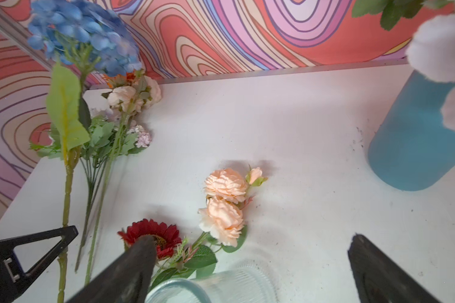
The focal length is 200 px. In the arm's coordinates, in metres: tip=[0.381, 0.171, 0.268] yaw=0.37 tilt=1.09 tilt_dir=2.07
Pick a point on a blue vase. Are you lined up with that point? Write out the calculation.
Blue vase: pixel (415, 150)
Spot straight below the gripper: (291, 268)
Error right in the image ≈ 0.165 m
Error up in the image ≈ 0.102 m
Image right, in the arm's axes = (cos(yaw), sin(yaw)) = (cos(0.37), sin(0.37)) = (0.932, 0.362)
Image up, in the arm's axes = (-sin(yaw), cos(yaw)) = (-0.362, 0.932)
Move = error right × image right + error up × image up = 0.165 × (0.932, 0.362) + 0.102 × (-0.362, 0.932) = (0.117, 0.155) m
Goal = tip + move = (0.381, 0.171) + (0.117, 0.155) = (0.498, 0.326) m
Distance to move = √(0.117² + 0.155²) = 0.194 m
Lined up (within 0.02 m)? 0.194 ≥ 0.02, so no
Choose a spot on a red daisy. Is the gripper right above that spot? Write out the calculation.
Red daisy: pixel (165, 234)
Spot straight below the gripper: (291, 268)
Error right in the image ≈ -0.203 m
Error up in the image ≈ 0.047 m
Image right, in the arm's axes = (cos(yaw), sin(yaw)) = (cos(0.37), sin(0.37)) = (0.932, 0.362)
Image up, in the arm's axes = (-sin(yaw), cos(yaw)) = (-0.362, 0.932)
Move = error right × image right + error up × image up = -0.203 × (0.932, 0.362) + 0.047 × (-0.362, 0.932) = (-0.206, -0.030) m
Goal = tip + move = (0.381, 0.171) + (-0.206, -0.030) = (0.175, 0.141) m
Distance to move = √((-0.206)² + (-0.030)²) = 0.208 m
Lined up (within 0.02 m)? 0.208 ≥ 0.02, so no
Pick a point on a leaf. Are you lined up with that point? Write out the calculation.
Leaf: pixel (63, 96)
Spot straight below the gripper: (291, 268)
Error right in the image ≈ -0.292 m
Error up in the image ≈ 0.198 m
Image right, in the arm's axes = (cos(yaw), sin(yaw)) = (cos(0.37), sin(0.37)) = (0.932, 0.362)
Image up, in the arm's axes = (-sin(yaw), cos(yaw)) = (-0.362, 0.932)
Move = error right × image right + error up × image up = -0.292 × (0.932, 0.362) + 0.198 × (-0.362, 0.932) = (-0.344, 0.079) m
Goal = tip + move = (0.381, 0.171) + (-0.344, 0.079) = (0.037, 0.250) m
Distance to move = √((-0.344)² + 0.079²) = 0.353 m
Lined up (within 0.02 m)? 0.353 ≥ 0.02, so no
